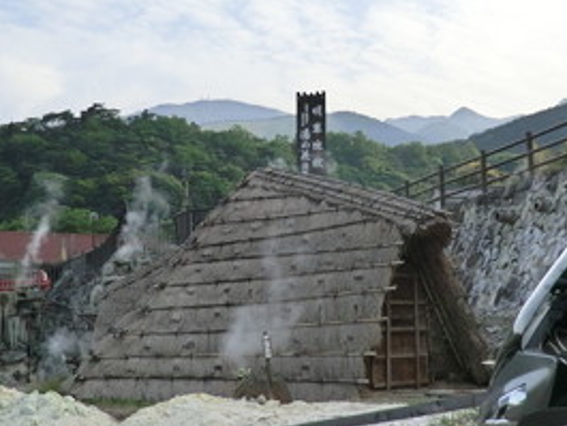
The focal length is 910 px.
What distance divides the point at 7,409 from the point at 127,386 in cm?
346

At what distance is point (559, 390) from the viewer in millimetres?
2737

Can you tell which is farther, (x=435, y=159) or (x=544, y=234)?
(x=435, y=159)

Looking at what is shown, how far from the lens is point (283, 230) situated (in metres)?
15.1

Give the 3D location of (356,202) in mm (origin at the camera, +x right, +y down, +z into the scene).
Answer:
(1163, -166, 14386)

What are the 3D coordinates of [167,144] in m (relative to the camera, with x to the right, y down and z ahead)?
(-8.84, -5.25, 71.34)

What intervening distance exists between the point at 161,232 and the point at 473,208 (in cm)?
1497

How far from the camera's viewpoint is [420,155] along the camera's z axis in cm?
7239

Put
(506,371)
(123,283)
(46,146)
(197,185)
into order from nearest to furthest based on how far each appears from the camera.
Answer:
(506,371), (123,283), (197,185), (46,146)

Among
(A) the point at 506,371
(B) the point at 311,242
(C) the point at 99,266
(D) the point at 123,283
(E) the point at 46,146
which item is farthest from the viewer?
(E) the point at 46,146

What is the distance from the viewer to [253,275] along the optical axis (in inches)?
578

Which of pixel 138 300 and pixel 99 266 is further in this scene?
pixel 99 266

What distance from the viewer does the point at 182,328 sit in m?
14.8

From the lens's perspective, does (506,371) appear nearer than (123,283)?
Yes

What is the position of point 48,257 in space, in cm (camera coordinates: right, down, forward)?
(-1297, 253, 5152)

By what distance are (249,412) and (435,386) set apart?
565 cm

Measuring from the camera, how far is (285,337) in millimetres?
13430

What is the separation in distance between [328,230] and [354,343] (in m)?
2.36

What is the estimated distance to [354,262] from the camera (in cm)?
1339

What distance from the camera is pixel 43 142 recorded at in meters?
72.0

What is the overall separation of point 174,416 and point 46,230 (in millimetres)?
49258

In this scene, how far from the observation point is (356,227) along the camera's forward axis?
45.4ft

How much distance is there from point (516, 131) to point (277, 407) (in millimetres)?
45467
